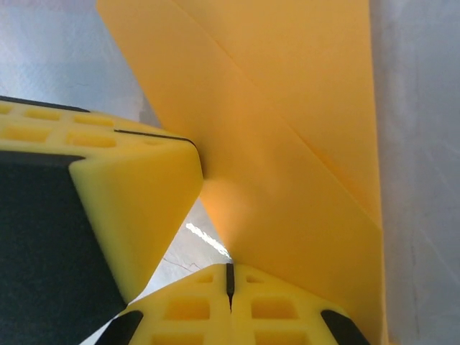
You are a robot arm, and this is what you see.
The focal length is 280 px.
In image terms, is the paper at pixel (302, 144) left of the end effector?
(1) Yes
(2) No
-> (2)
